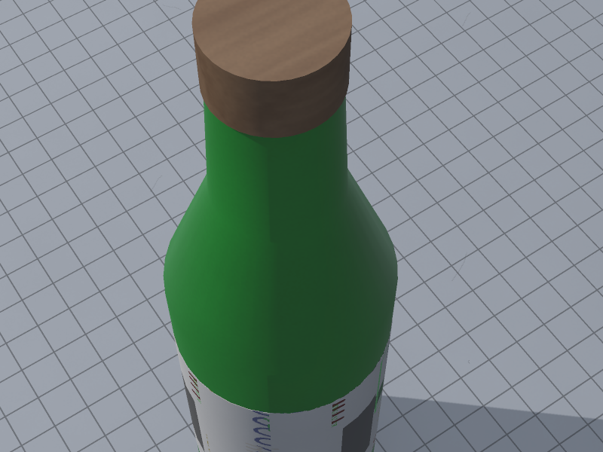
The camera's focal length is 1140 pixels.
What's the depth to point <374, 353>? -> around 29.4 cm
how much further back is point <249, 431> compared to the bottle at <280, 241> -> around 5.9 cm
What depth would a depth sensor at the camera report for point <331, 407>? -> around 30.0 cm
